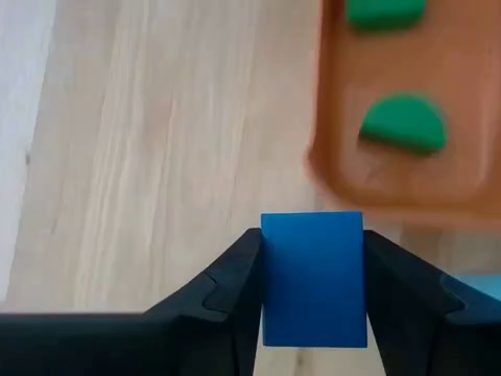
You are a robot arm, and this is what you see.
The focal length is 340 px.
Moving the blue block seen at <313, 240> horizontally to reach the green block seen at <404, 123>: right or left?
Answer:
Right
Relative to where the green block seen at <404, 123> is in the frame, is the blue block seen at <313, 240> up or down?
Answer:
Down
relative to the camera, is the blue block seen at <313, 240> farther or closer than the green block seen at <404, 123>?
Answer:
Closer
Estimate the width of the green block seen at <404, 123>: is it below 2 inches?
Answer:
Yes
